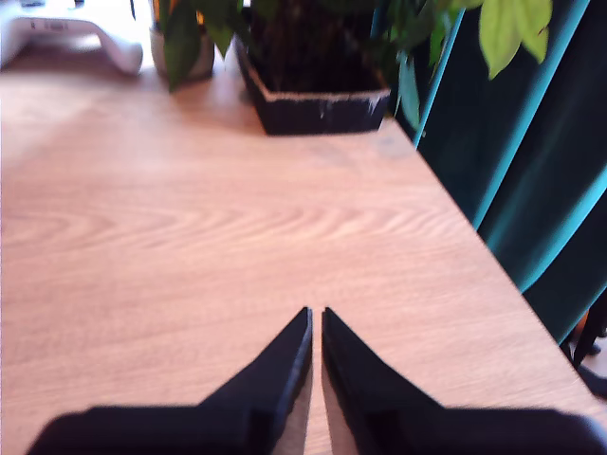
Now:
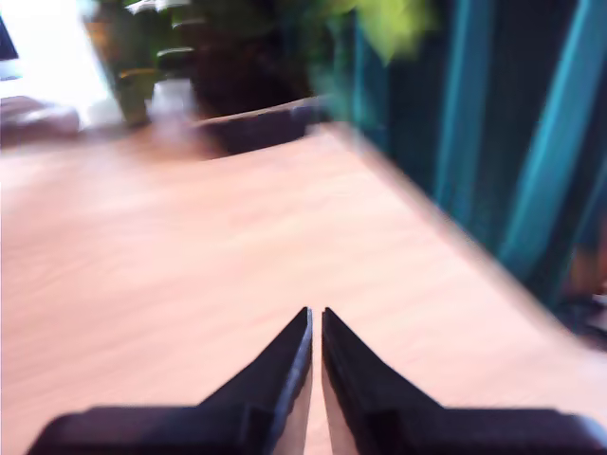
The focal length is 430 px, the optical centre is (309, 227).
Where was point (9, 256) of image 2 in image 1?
[51, 204]
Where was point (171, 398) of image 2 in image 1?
hidden
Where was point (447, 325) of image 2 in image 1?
[507, 382]
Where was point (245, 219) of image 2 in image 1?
[301, 214]
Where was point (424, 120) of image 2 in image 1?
[484, 135]
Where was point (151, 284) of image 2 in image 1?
[199, 268]
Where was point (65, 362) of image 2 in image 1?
[104, 339]
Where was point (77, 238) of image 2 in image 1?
[124, 198]
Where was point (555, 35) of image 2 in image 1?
out of view
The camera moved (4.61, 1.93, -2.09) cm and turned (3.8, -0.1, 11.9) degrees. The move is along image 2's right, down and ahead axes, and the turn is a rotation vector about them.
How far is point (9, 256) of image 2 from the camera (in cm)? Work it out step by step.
Match in image 1: (51, 204)
Lens distortion: small
Without the rotation = (51, 204) rotated by (-3.8, 0.1, -11.9) degrees = (55, 286)
Parallax in x = 55 - 9 = 46 px
Pixels from centre = 55 - 309 = -254 px
Depth = (focal length · move right - pixels from centre · move ahead) / parallax = (430 · 4.61 - (-254) · (-2.09)) / 46 = (1982.3 - 530.86) / 46 = 1451.44 / 46 = 31.6 cm
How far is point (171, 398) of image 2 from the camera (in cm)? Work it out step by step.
Match in image 1: hidden, so can't triangulate
Estimated depth ≈ 23.0 cm
